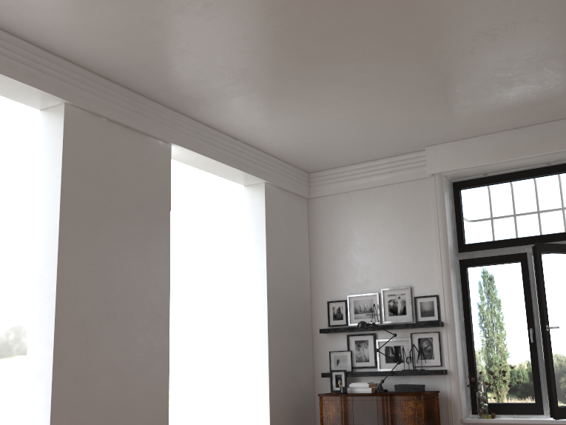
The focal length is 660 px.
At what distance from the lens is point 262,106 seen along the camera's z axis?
21.0 ft

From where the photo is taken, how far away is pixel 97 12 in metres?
4.68

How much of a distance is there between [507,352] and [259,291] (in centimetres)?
286

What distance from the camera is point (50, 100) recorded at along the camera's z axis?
5.30 m

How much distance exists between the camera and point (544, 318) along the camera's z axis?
650 centimetres

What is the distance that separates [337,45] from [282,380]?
397cm

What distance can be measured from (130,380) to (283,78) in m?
2.90

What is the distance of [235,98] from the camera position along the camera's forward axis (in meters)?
6.21

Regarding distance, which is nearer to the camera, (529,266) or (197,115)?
(197,115)

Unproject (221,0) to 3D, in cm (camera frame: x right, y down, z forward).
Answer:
(-42, -146, 455)

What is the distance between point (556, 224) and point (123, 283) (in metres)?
4.66

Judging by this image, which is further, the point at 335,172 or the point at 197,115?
the point at 335,172

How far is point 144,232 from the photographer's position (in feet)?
19.4

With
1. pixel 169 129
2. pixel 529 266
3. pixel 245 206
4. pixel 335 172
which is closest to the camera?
pixel 169 129

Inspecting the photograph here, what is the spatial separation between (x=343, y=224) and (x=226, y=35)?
3746mm

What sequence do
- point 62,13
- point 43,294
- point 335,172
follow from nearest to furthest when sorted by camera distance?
point 62,13 < point 43,294 < point 335,172

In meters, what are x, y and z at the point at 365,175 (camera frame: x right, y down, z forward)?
(1.03, -0.47, 8.16)

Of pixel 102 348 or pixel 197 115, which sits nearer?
pixel 102 348

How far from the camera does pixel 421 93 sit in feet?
20.3

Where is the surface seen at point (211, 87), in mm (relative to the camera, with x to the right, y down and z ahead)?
(-645, -1122, 5951)

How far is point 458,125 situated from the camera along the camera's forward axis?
704 centimetres

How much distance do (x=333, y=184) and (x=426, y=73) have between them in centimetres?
283

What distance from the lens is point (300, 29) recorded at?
4.97m
